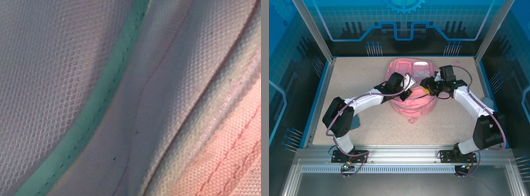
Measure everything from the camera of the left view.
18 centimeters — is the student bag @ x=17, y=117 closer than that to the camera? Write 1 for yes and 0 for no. 1
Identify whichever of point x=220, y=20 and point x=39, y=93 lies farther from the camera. point x=39, y=93
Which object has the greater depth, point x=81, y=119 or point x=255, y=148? point x=81, y=119
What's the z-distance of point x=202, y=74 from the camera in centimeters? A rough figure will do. 8
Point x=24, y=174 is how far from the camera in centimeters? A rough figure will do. 11
